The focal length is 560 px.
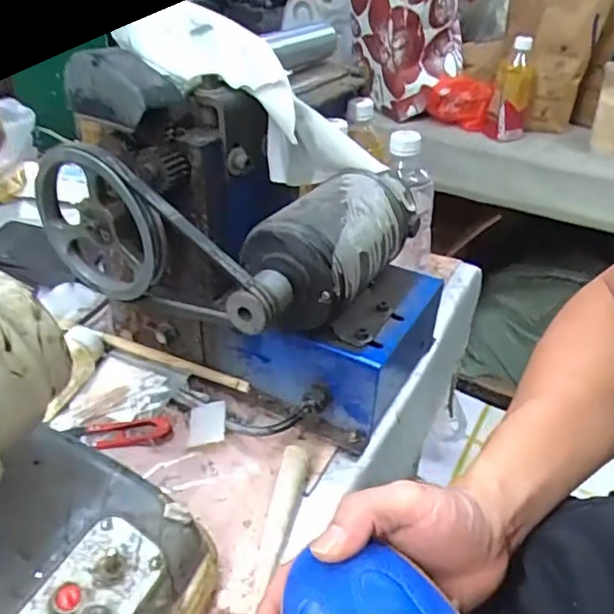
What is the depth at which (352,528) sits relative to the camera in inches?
11.14

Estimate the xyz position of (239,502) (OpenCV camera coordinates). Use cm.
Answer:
(-5.0, 14.5, 41.3)

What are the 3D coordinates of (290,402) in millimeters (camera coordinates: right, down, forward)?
(-14, 83, 481)

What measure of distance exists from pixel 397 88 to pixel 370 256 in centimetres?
80.5

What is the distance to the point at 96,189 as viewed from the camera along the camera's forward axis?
39.8cm

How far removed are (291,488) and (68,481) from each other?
152mm

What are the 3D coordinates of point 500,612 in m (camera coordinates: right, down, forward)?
(0.121, 0.190, 0.347)

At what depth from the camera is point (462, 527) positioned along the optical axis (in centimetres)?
30.4

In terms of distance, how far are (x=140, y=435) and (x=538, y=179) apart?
0.921 meters

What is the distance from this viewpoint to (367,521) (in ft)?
0.935

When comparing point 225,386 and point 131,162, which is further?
point 225,386

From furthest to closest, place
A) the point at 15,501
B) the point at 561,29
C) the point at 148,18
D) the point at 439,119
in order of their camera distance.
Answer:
the point at 439,119, the point at 561,29, the point at 148,18, the point at 15,501

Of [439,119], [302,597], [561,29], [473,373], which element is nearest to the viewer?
[302,597]

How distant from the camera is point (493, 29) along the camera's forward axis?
151.2 cm

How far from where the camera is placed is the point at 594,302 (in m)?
0.430

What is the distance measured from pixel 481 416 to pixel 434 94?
28.61 inches

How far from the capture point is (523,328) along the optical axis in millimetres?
1425

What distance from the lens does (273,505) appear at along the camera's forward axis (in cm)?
40.4

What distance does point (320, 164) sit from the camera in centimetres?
48.5

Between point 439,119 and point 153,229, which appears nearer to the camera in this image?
point 153,229

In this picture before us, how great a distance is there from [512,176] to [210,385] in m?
0.819

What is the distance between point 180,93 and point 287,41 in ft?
0.641

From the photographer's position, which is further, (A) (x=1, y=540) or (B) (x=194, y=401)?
(B) (x=194, y=401)
